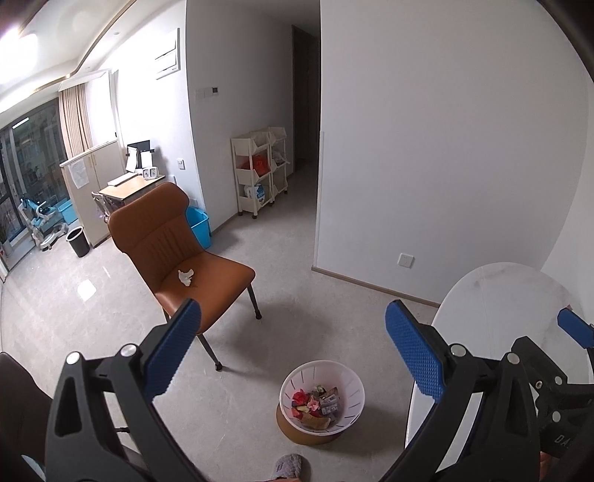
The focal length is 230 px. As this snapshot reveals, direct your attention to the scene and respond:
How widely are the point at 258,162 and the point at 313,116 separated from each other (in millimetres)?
1625

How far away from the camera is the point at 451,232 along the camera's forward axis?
42.82 inches

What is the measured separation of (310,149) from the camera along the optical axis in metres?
3.522

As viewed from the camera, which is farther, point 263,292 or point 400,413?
point 263,292

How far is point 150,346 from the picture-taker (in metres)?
0.074

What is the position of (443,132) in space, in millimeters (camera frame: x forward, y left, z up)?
(835, -729, 525)

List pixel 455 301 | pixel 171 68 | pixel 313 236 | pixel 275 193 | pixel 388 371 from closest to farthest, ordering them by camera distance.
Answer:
pixel 455 301
pixel 388 371
pixel 171 68
pixel 313 236
pixel 275 193

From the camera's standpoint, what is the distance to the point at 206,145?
5.734ft

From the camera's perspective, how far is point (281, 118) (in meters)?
2.633

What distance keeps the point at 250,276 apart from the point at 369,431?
1.030 metres

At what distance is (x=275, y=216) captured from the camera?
240.8cm

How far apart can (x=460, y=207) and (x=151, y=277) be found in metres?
1.669

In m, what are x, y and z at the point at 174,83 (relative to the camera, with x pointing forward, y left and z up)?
(1.334, 0.953, 1.273)

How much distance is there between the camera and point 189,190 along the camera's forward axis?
195.4 cm

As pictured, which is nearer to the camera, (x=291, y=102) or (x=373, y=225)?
(x=373, y=225)

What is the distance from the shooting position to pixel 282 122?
8.792ft

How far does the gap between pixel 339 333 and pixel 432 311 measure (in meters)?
0.727

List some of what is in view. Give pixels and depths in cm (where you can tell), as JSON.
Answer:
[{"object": "white slotted basket", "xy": [322, 399], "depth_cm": 66.1}, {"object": "crumpled white tissue", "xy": [186, 277], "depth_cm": 104.3}, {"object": "black bin", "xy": [79, 241]}, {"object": "blue bucket", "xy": [199, 226], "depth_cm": 178.8}, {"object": "white shelf cart", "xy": [260, 171], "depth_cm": 219.3}, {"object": "floor", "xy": [260, 260], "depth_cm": 186.7}]
